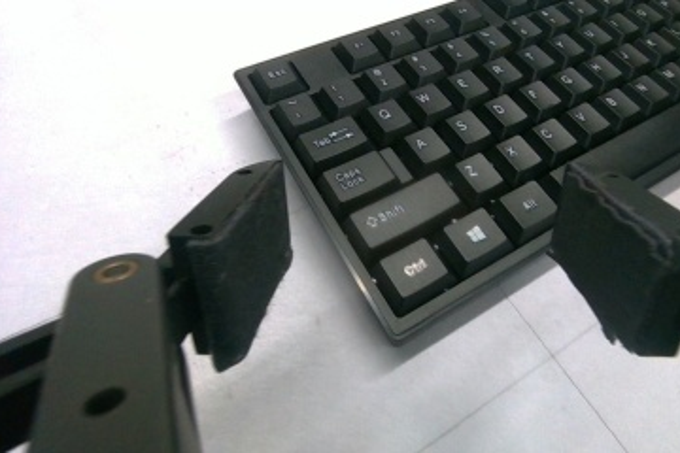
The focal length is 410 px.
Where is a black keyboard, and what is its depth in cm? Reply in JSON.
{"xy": [429, 116], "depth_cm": 15.7}
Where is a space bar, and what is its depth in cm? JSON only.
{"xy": [648, 144], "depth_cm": 16.2}
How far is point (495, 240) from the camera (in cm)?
13.3
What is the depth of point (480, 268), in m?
0.132
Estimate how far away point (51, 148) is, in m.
0.162
